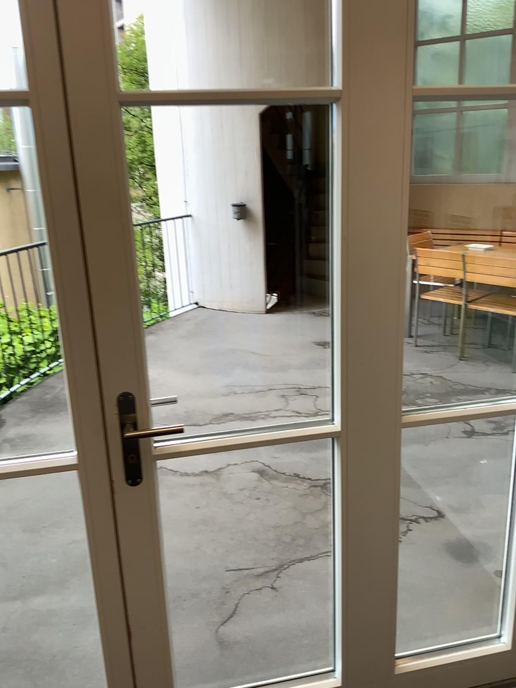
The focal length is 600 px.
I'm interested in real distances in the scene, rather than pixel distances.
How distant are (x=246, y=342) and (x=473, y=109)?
2305 millimetres

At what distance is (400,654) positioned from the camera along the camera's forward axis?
1.80m

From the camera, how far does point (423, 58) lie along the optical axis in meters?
2.46

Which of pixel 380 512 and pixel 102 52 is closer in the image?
pixel 102 52

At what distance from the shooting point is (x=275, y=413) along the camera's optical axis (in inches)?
156

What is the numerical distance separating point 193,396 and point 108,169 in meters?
3.00

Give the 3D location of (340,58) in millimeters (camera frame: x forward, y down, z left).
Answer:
(1256, -601, -174)

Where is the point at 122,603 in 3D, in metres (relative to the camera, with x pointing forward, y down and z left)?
(1.51, 0.64, 0.34)

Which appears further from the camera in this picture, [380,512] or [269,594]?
[269,594]

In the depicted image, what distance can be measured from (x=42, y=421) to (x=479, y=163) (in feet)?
9.02

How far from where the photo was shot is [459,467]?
251 cm

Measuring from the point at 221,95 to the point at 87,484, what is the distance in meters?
0.92

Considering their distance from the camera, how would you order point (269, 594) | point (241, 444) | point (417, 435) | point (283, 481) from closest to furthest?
point (241, 444)
point (269, 594)
point (417, 435)
point (283, 481)

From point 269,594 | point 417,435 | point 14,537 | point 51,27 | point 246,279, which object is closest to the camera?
point 51,27

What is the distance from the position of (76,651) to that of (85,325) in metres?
1.34

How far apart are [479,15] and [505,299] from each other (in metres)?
1.00

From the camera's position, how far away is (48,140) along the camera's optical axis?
1.18 m

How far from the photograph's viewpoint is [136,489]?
4.71 feet

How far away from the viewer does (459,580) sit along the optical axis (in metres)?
2.33

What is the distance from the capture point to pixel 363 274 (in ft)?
4.57

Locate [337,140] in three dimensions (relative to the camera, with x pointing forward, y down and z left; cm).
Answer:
(131, -44, -17)

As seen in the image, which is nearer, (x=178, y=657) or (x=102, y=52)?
(x=102, y=52)

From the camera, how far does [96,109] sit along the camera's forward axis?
1181mm
